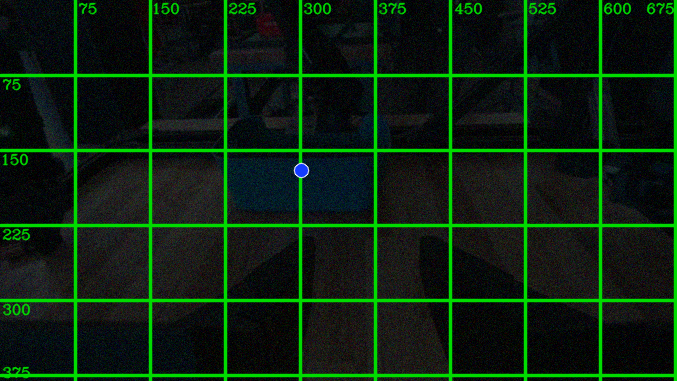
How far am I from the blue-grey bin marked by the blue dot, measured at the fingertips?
26.6 centimetres
